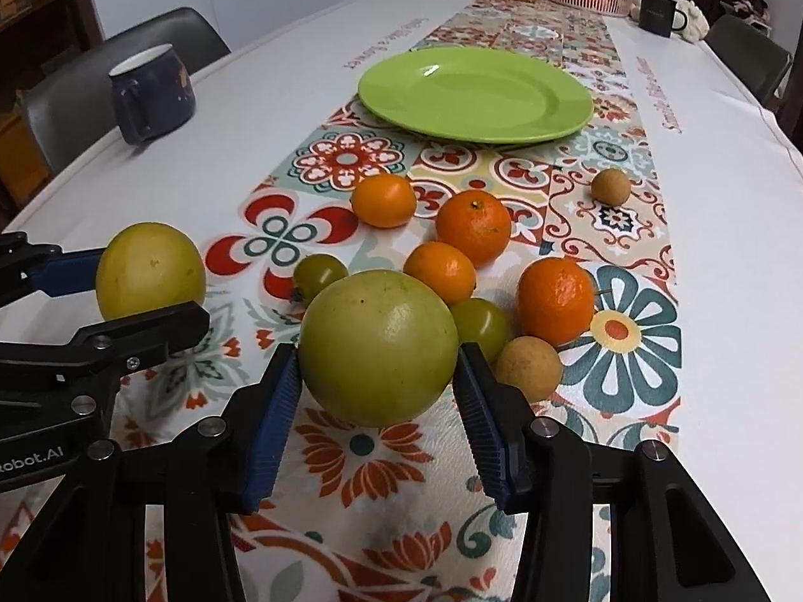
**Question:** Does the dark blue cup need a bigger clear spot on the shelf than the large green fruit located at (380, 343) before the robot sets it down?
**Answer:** Yes.

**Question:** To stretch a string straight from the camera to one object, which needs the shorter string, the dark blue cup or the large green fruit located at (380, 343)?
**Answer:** The large green fruit.

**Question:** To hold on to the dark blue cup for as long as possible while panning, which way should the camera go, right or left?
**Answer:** Left.

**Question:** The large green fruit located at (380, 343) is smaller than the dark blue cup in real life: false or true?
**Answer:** True.

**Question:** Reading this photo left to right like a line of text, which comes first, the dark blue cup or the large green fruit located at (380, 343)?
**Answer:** The dark blue cup.

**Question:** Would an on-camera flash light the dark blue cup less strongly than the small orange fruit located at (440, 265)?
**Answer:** Yes.

